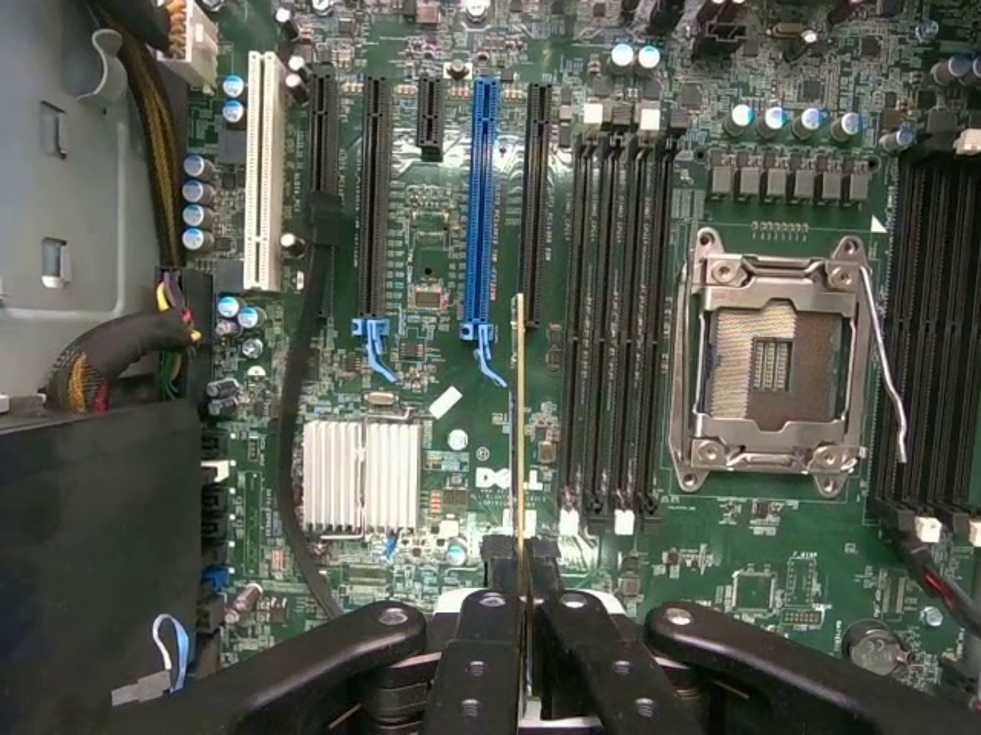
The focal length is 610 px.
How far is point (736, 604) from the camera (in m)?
0.245
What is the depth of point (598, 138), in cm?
22.6
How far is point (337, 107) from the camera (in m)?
0.230
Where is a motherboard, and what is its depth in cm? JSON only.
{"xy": [624, 238], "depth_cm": 23.2}
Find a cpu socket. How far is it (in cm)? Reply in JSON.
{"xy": [771, 329], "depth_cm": 23.3}
